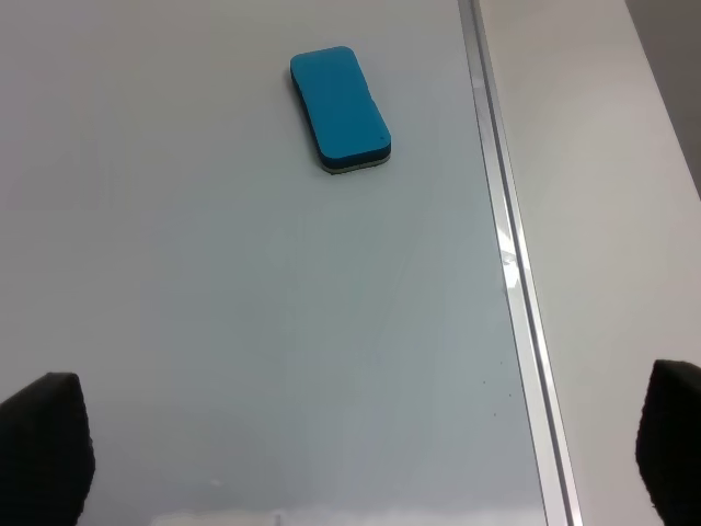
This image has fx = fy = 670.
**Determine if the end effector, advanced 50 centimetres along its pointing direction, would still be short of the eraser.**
no

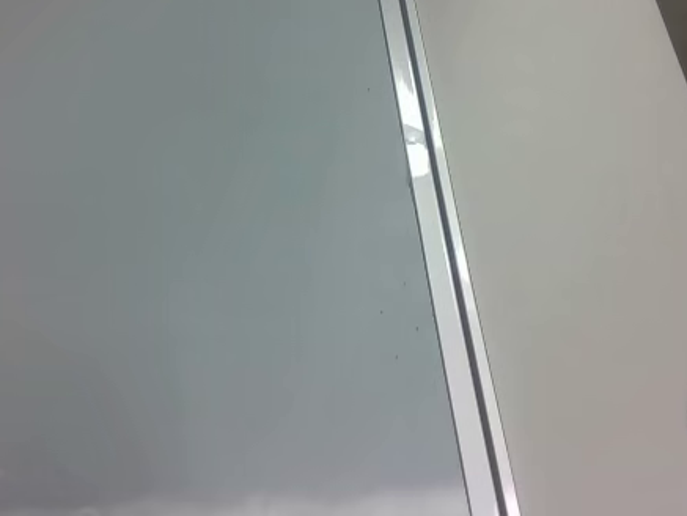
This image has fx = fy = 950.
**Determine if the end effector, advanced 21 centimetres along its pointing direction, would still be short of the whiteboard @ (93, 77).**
yes

